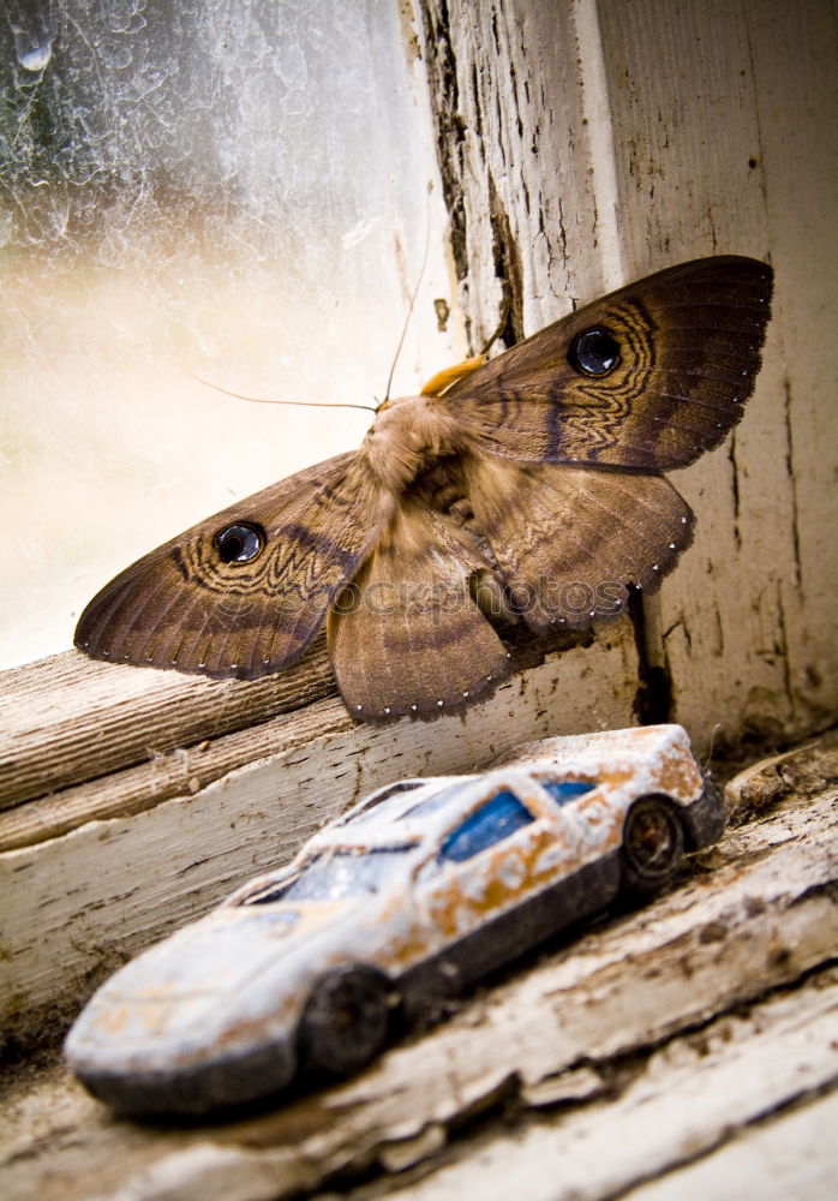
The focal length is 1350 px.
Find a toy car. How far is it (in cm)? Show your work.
Position in the image: (393, 918)
Opposite edges: (81, 1076), (695, 764)
Size in the image = sqrt((695 - 81)^2 + (1076 - 764)^2) = 689 px
True size: about 6.3 cm
Depth = focal length * true size / size in the image = 1350 * 6.3 / 689 = 12.3 cm
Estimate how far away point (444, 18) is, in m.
0.172
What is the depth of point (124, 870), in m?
0.152
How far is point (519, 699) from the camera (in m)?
0.170
